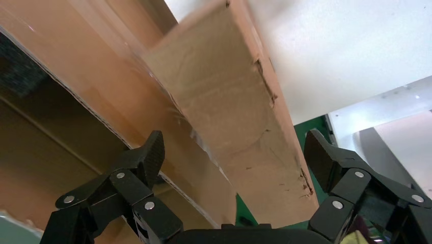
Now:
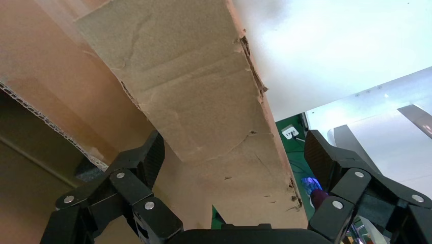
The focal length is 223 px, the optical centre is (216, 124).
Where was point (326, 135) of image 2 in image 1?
[351, 138]
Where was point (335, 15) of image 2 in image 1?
[351, 22]
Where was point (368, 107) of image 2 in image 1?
[396, 108]
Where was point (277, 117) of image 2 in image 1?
[296, 119]
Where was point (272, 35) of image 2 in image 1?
[291, 43]
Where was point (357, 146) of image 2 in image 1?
[384, 148]
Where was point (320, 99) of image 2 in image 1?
[340, 101]
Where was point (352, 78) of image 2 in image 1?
[372, 80]
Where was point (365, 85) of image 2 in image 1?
[385, 86]
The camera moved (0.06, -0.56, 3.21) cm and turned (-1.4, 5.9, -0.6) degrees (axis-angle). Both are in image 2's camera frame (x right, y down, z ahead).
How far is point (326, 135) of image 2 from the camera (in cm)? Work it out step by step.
Same point in image 1: (351, 138)
Lens distortion: small
Corrected for the turn = (351, 138) rotated by (1.4, -5.9, 0.6) degrees = (321, 133)
Parallax in x = 321 - 326 = -5 px, too small to triangulate
Estimated depth ≈ 84.7 cm
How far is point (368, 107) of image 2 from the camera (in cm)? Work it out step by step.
Same point in image 1: (396, 108)
Lens distortion: small
Corrected for the turn = (396, 108) rotated by (1.4, -5.9, 0.6) degrees = (361, 106)
Parallax in x = 361 - 368 = -7 px, too small to triangulate
Estimated depth ≈ 78.1 cm
